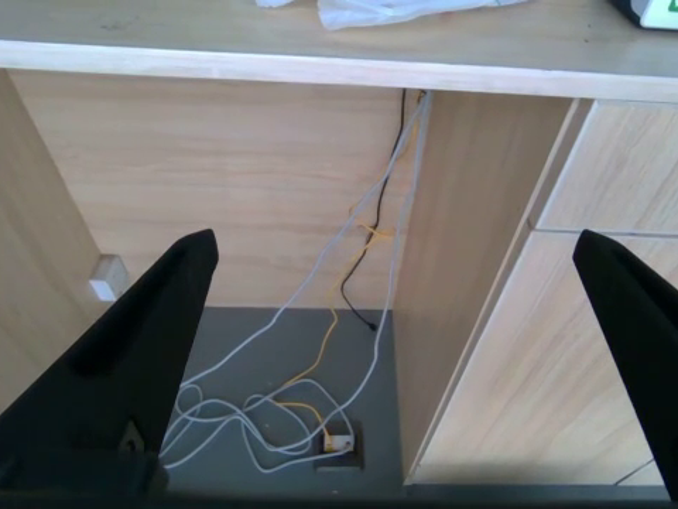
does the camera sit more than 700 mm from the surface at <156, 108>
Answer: yes
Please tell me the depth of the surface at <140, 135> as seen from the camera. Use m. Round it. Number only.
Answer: 0.96
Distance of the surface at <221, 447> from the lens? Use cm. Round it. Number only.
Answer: 112
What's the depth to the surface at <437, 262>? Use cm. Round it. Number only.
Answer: 78
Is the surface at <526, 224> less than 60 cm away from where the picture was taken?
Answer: yes
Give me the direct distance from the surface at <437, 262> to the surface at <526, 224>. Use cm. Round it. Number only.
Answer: 36
